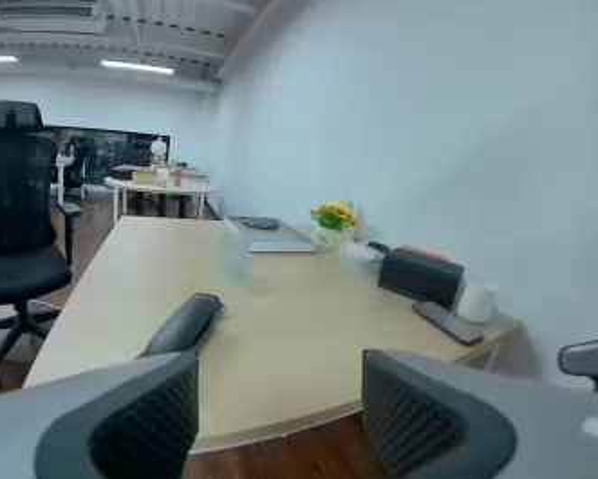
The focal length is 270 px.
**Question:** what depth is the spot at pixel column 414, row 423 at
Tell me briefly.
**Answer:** 0.07 meters or so.

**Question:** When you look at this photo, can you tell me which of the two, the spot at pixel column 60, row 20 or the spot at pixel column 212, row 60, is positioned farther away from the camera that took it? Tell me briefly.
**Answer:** Probably the spot at pixel column 212, row 60.

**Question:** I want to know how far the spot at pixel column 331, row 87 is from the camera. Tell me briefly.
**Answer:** Maybe 1.42 meters.

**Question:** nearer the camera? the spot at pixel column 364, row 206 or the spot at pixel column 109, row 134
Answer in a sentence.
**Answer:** The spot at pixel column 364, row 206 is the nearer one.

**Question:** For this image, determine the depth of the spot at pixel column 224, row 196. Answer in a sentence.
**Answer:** That's 3.55 meters.

